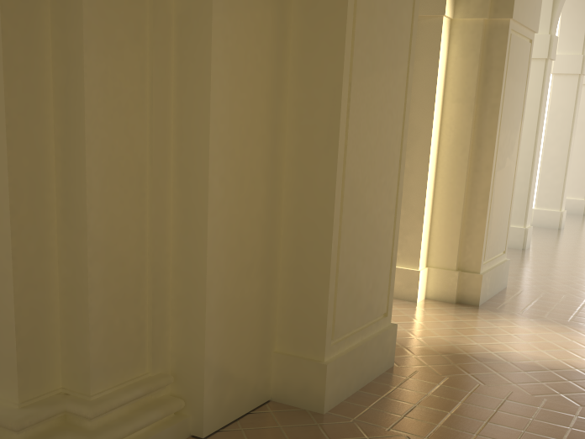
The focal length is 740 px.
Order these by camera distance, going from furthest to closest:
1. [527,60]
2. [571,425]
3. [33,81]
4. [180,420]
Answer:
[527,60] → [571,425] → [180,420] → [33,81]

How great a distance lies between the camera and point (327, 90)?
5.55m

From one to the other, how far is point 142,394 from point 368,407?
2.00 meters

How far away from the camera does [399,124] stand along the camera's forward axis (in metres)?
6.55

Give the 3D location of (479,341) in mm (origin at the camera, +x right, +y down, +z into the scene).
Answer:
(2074, 1343, 8043)

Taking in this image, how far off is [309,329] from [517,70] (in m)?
5.68

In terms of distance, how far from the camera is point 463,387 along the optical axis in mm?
6550

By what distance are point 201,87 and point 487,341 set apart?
15.5 ft

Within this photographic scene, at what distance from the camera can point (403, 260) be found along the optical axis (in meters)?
9.76

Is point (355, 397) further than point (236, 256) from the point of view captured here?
Yes

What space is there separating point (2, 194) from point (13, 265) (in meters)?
0.41

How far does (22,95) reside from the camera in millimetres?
4308

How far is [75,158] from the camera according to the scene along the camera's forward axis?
176 inches

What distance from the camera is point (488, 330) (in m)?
8.51

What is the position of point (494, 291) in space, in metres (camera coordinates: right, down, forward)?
(2.85, 1.01, 10.31)

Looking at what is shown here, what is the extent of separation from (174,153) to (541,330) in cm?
547

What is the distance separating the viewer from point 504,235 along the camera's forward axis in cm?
1058

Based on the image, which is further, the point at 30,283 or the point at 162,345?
the point at 162,345

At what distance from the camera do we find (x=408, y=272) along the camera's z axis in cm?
968

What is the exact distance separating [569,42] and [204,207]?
581 inches

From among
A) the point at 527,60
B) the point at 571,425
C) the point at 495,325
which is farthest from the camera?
the point at 527,60

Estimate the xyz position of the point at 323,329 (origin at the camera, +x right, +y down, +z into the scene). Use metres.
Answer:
(0.24, 0.87, 5.75)
